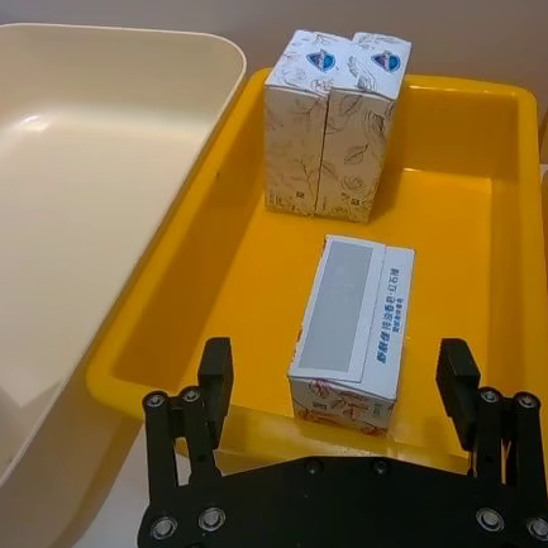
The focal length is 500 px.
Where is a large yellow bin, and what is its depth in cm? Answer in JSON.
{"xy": [229, 266], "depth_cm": 31.0}
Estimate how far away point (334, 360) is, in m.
0.159
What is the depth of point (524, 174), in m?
0.257
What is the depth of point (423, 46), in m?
0.322
